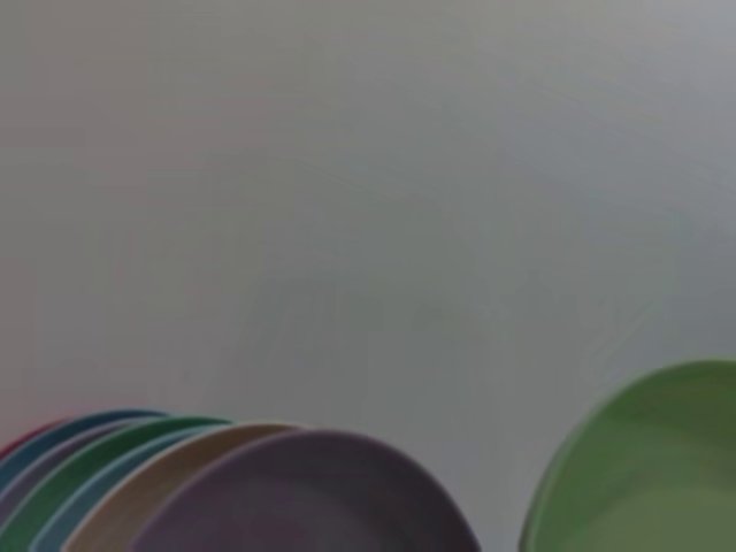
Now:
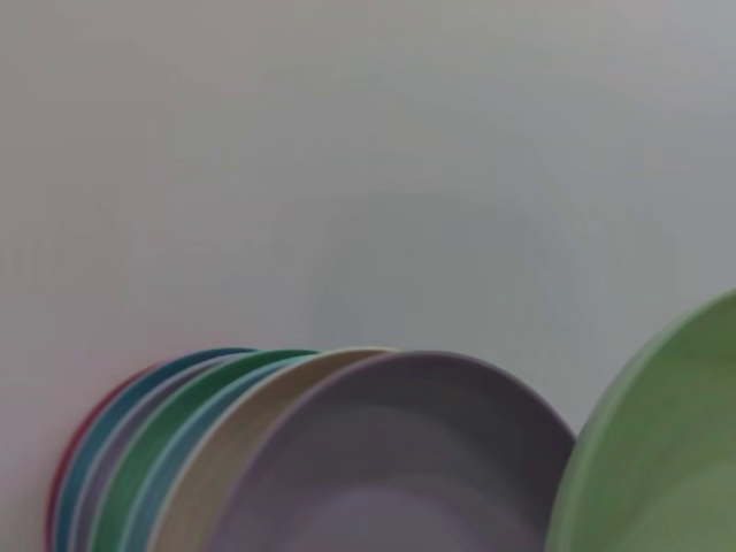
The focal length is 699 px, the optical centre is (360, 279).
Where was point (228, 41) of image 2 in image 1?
[171, 108]
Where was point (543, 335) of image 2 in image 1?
[452, 415]
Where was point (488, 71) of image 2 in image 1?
[417, 162]
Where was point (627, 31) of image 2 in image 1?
[546, 139]
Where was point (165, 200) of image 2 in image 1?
[89, 255]
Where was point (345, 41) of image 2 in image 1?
[286, 120]
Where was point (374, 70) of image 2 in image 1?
[311, 150]
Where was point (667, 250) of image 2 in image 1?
[571, 343]
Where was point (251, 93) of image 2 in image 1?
[189, 159]
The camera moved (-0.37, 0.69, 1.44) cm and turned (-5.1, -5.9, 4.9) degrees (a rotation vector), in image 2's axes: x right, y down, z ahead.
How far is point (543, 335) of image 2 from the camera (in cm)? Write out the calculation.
Same point in image 1: (452, 415)
Lens distortion: small
Without the rotation = (452, 415) rotated by (5.1, 5.9, -4.9) degrees = (534, 342)
Parallax in x = 534 - 543 = -9 px, too small to triangulate
Estimated depth ≈ 52.2 cm
